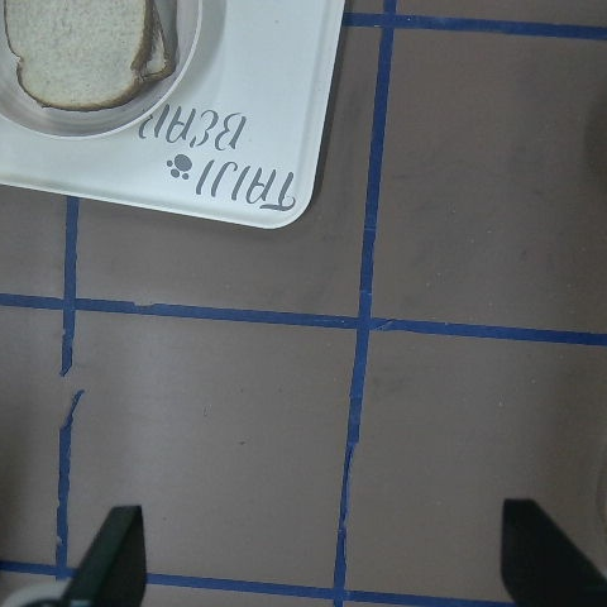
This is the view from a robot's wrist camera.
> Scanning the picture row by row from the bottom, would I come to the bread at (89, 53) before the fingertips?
No.
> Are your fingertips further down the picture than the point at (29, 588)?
No.
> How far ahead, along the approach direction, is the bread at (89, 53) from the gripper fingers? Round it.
0.31 meters.
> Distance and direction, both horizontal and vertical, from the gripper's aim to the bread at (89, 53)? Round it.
0.15 meters to the left / 0.21 meters up.
